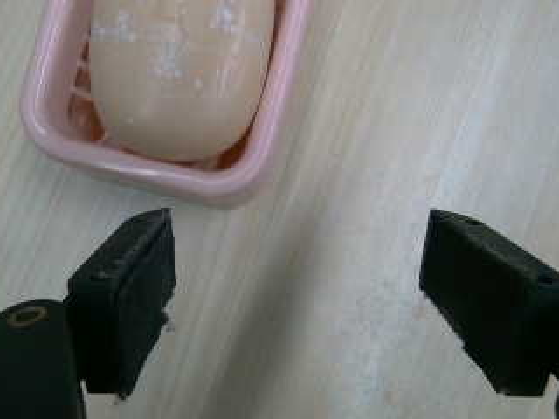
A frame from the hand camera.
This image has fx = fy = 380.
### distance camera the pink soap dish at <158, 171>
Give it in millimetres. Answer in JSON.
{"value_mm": 120}

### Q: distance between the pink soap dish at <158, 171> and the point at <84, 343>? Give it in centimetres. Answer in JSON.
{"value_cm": 6.4}

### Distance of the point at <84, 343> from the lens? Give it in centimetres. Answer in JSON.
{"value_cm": 6.7}

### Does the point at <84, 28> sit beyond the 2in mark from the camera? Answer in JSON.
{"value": true}

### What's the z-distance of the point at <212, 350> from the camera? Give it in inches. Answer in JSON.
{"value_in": 5.9}

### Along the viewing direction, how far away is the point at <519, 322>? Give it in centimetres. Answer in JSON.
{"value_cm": 7.0}

